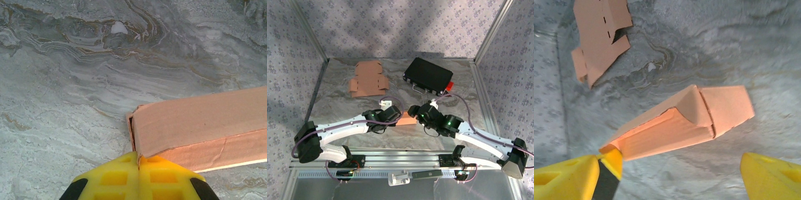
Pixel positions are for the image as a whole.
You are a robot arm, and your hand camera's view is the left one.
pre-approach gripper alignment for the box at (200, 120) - right: 3 cm; up: 2 cm
